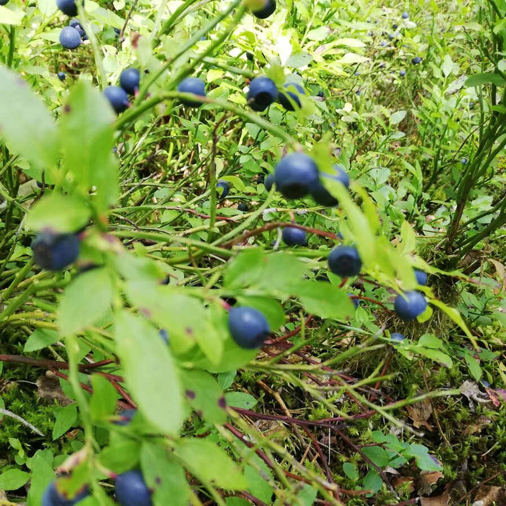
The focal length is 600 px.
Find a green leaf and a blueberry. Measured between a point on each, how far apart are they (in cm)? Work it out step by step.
Green leaf: pixel (150, 372), depth ≈ 9.8 cm
Blueberry: pixel (55, 250), depth ≈ 10.7 cm
Offset across the image ≈ 2.7 cm
Depth offset = 10.7 - 9.8 = 0.9 cm
Distance = √(offset across the image² + depth offset²) = √(2.7² + 0.9²) = 2.8 cm
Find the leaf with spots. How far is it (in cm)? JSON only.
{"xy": [204, 395], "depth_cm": 12.5}
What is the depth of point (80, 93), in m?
0.101
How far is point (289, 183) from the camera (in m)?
0.126
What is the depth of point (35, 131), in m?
0.098
